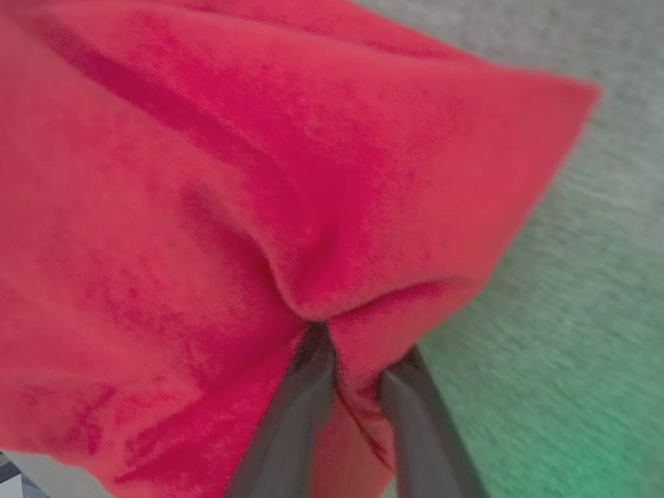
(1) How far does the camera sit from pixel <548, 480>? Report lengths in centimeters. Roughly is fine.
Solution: 7
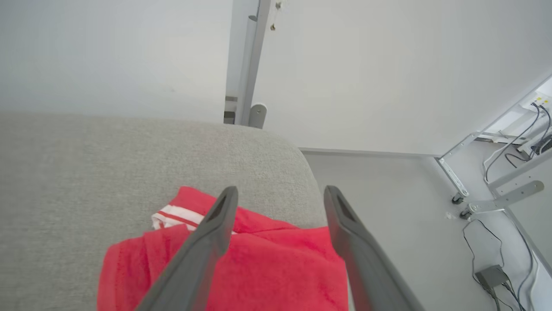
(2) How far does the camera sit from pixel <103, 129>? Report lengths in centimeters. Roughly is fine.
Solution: 31
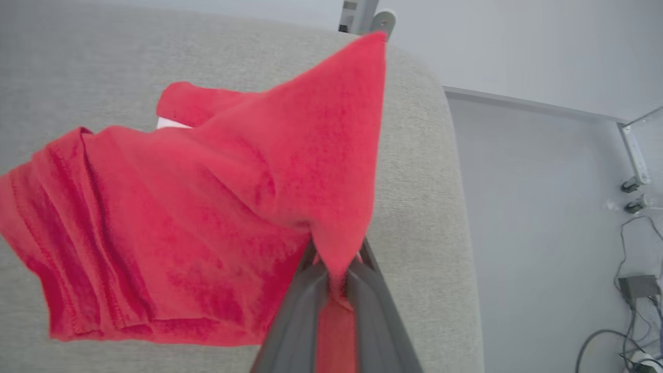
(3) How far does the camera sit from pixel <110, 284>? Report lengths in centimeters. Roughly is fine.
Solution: 16
